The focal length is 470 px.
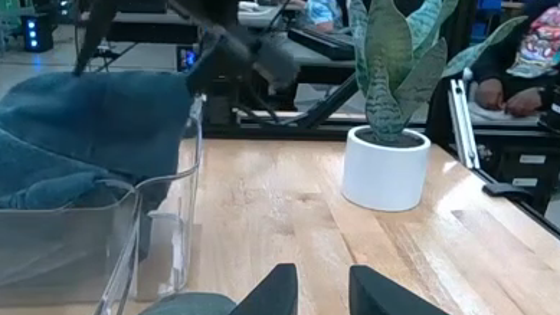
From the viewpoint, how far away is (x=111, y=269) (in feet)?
1.15

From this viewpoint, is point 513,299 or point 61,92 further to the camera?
point 513,299

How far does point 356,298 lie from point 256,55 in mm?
256

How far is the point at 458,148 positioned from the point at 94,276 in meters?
0.56

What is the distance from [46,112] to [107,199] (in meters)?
0.07

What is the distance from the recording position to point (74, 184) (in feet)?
1.04

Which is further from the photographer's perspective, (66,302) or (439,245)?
(439,245)

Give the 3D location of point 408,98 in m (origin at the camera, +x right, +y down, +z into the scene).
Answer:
(0.138, -0.063, 0.511)

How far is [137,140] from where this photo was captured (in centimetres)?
33.4

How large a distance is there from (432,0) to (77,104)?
1.254 ft

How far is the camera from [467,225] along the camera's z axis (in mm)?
528

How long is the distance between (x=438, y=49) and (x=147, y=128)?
307 millimetres

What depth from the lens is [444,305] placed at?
0.38 meters

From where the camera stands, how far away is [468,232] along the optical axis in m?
0.51

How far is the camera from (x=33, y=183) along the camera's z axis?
31.7 cm

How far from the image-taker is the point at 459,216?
1.800 ft

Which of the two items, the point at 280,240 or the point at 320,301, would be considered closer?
the point at 320,301

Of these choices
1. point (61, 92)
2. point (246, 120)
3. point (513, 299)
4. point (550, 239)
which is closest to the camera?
point (61, 92)

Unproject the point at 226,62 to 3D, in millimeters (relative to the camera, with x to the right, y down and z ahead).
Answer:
(-37, -65, 329)

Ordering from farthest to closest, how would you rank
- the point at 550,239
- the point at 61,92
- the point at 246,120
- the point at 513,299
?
the point at 246,120, the point at 550,239, the point at 513,299, the point at 61,92

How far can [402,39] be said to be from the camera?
0.48m

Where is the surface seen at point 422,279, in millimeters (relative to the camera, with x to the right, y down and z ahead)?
(128, 110, 412)

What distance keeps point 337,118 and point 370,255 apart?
355mm
